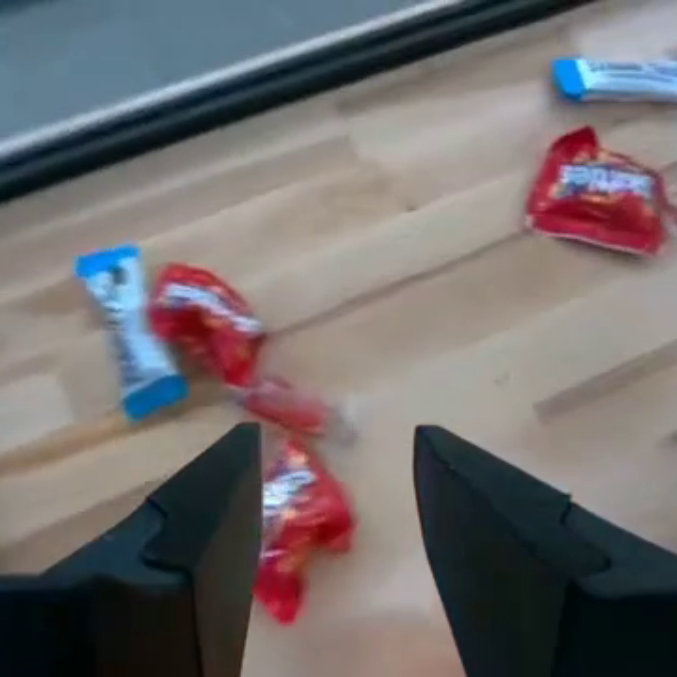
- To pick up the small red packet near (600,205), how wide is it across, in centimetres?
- roughly 7.9 centimetres
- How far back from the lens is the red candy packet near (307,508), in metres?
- roughly 0.288 metres
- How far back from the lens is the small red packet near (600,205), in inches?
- roughly 13.9 inches
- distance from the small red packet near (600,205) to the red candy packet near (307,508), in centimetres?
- roughly 24.4 centimetres
